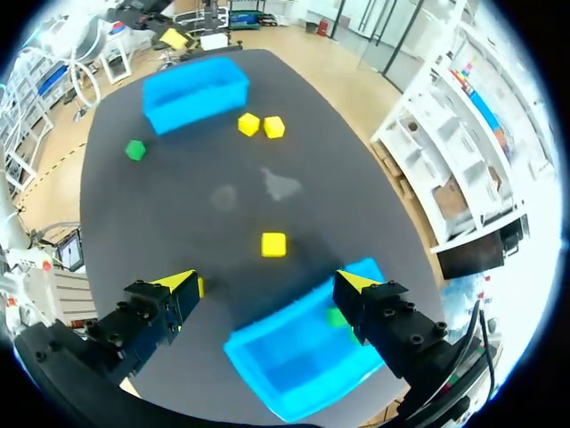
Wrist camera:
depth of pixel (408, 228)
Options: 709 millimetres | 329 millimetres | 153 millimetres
329 millimetres
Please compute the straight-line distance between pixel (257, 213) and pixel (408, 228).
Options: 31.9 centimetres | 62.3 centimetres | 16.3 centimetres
31.9 centimetres
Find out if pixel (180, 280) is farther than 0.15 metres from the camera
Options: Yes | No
No
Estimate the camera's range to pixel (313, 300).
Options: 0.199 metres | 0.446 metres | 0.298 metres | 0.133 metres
0.199 metres
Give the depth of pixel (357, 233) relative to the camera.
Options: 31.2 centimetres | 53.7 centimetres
31.2 centimetres
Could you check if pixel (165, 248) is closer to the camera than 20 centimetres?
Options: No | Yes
No
